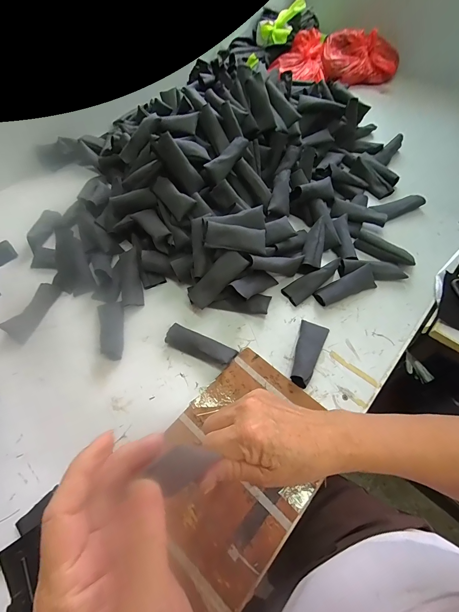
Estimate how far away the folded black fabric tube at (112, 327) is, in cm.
47.5
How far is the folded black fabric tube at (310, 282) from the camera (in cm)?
49.9
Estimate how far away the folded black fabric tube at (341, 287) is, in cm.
49.5
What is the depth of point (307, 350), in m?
0.42
